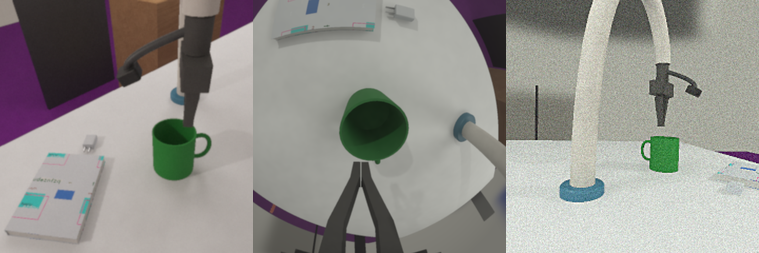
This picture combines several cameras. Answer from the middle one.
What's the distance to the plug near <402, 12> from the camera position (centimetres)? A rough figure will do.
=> Approx. 15 centimetres.
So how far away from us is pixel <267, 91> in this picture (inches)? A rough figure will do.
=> Approx. 7 inches.
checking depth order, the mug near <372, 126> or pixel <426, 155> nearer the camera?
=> The mug near <372, 126>.
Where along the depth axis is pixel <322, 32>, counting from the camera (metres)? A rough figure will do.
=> Approx. 0.16 metres.
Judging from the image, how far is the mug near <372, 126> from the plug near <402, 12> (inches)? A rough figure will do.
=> Approx. 10 inches.
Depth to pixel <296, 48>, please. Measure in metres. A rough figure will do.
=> Approx. 0.16 metres.
